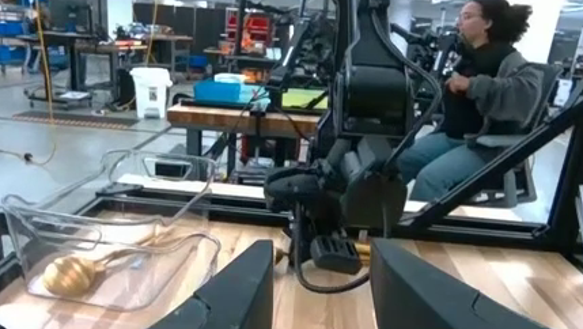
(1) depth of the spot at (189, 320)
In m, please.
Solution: About 0.064 m.
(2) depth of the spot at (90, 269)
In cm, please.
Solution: Roughly 49.5 cm from the viewpoint.
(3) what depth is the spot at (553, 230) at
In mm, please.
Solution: I'd estimate 676 mm.
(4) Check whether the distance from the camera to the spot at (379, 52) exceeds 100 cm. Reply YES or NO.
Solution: NO
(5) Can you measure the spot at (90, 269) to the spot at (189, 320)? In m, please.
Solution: Roughly 0.491 m.
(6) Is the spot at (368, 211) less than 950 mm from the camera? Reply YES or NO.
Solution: YES
